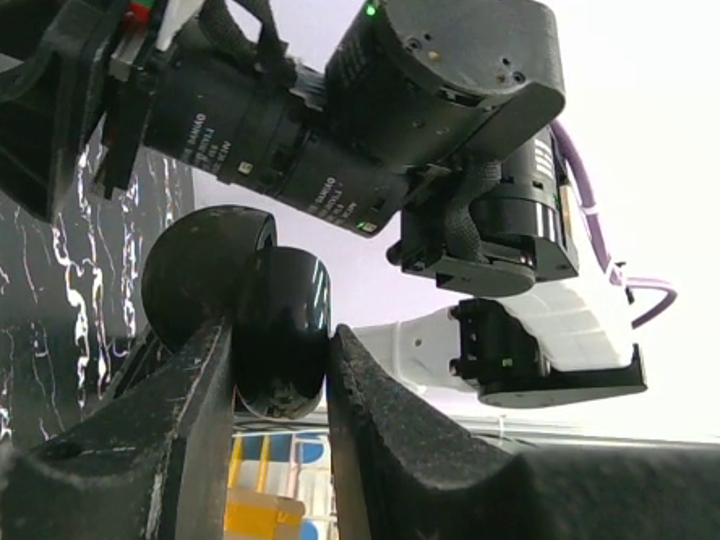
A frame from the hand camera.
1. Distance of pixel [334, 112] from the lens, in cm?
about 23 cm
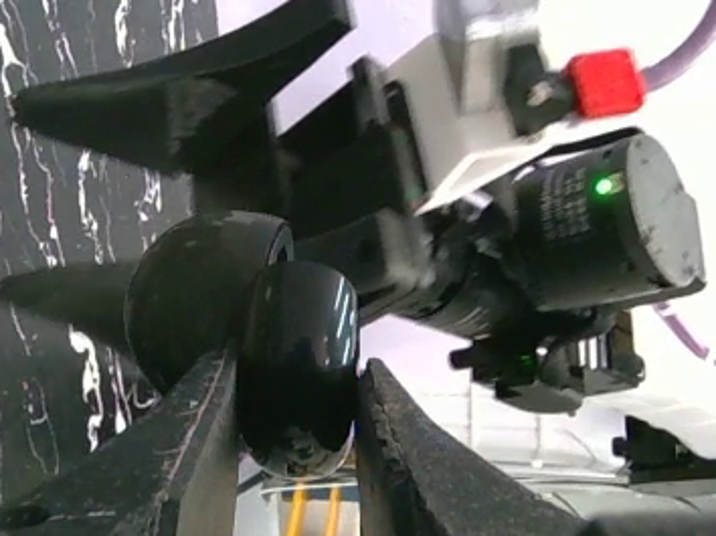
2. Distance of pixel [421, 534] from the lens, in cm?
about 8 cm
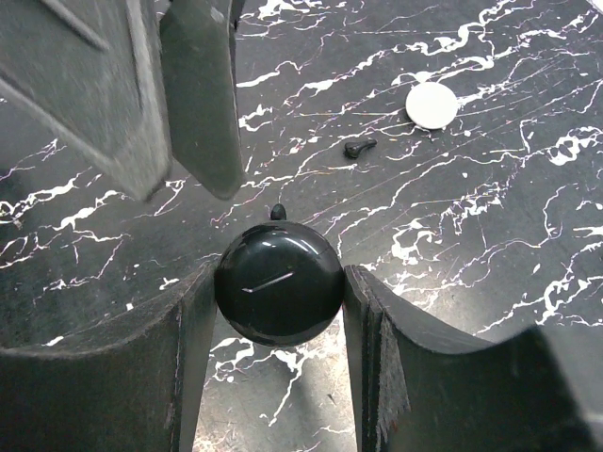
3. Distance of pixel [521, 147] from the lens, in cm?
about 36 cm
